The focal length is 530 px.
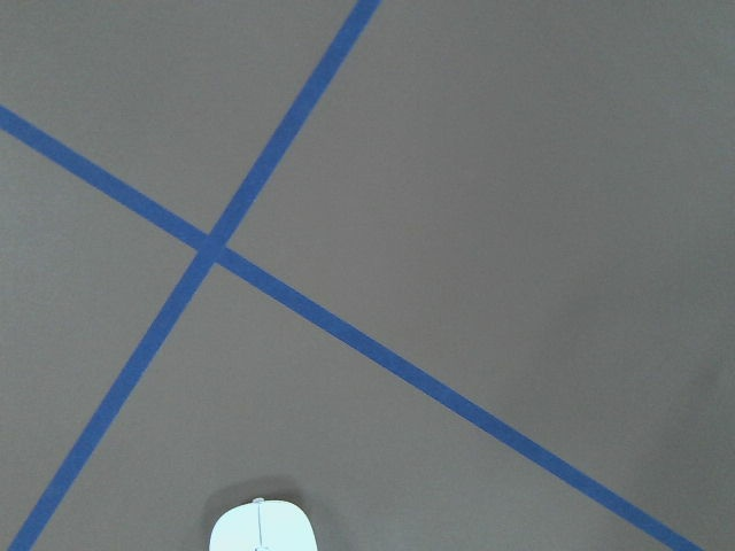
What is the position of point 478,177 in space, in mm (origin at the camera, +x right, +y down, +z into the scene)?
(61, -55, 294)

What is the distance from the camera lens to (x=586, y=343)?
0.31 meters

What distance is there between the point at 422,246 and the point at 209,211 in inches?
4.55

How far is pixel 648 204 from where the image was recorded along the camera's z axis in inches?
12.01

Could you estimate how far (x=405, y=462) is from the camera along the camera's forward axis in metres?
0.31

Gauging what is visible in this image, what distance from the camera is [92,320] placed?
281 mm

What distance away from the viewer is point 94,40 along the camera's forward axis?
10.55 inches

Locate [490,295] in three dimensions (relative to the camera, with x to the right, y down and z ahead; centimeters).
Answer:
(7.0, 1.0, 30.1)

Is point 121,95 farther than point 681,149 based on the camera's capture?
No

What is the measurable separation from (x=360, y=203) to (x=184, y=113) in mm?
102

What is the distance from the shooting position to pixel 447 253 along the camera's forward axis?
0.30m

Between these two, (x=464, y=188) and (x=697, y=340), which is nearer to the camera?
(x=464, y=188)

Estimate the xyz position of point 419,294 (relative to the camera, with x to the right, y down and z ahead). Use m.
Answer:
(0.029, 0.009, 0.297)

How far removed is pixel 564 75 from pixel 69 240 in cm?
27.9

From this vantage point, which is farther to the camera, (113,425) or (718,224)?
(718,224)

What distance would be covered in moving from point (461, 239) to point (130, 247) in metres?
0.18

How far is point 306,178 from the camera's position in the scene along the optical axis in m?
0.28

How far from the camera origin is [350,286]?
11.53 inches

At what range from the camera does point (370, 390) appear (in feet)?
0.98

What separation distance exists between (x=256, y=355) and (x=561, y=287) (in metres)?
0.18

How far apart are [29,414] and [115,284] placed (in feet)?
0.28
